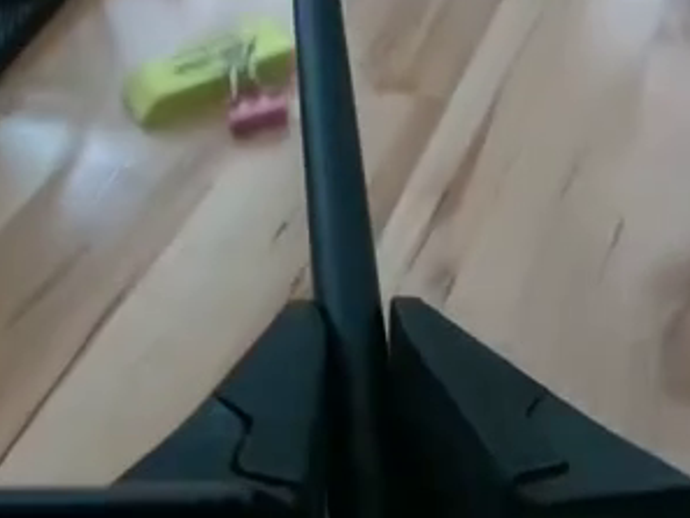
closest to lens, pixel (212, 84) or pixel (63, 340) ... Pixel (63, 340).
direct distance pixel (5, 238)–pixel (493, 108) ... 4.9 inches.
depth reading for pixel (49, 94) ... 8.5 inches.
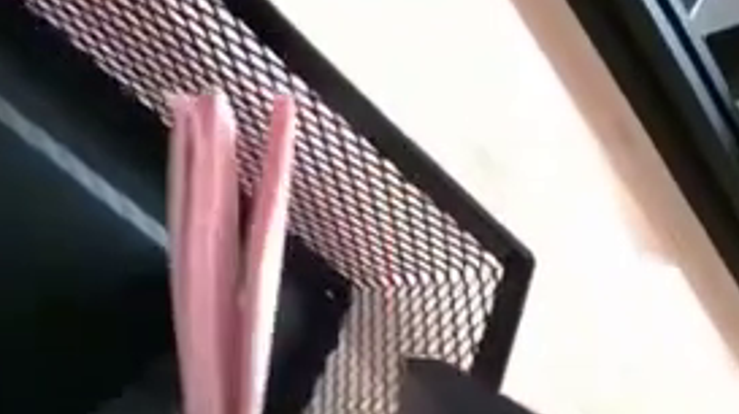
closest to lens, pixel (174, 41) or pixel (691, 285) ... Pixel (174, 41).
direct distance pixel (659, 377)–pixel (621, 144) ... 2.9 inches.
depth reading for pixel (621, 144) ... 11.6 inches.
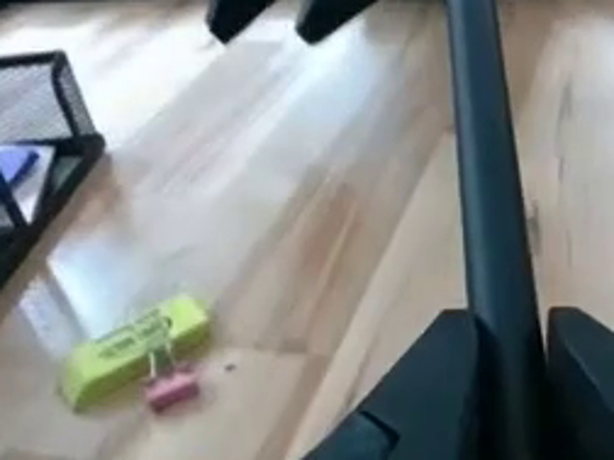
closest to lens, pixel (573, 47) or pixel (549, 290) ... Pixel (549, 290).
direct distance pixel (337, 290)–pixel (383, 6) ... 11.4 inches.
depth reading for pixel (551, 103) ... 14.1 inches.
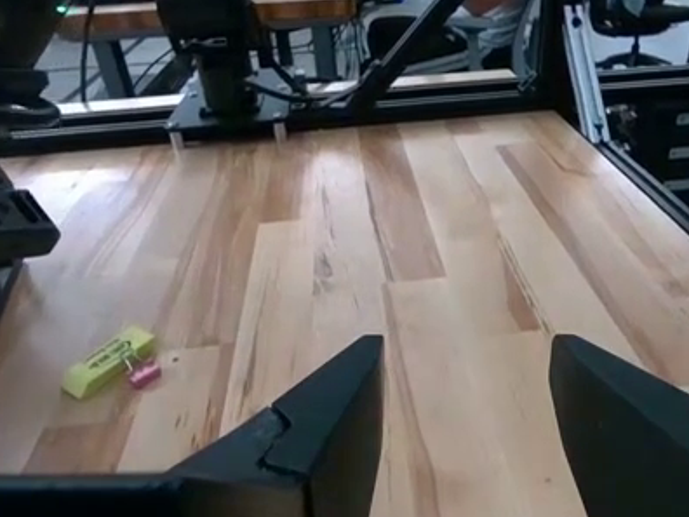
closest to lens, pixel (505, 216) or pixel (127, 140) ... Pixel (505, 216).
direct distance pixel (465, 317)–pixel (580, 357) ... 9.8 inches.
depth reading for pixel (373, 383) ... 3.5 inches.
